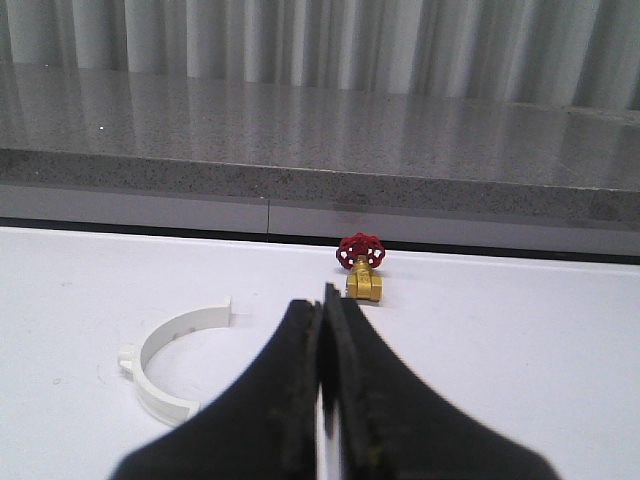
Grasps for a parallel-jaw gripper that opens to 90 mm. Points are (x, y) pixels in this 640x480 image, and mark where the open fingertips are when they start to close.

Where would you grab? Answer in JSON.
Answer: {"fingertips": [[325, 256], [395, 263]]}

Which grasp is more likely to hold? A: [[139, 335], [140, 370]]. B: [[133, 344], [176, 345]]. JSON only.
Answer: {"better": "B", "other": "finger_hits_object"}

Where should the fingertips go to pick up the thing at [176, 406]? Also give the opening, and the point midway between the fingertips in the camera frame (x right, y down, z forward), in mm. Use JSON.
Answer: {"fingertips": [[112, 350], [167, 353]], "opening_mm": 43, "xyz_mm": [-143, 106, 390]}

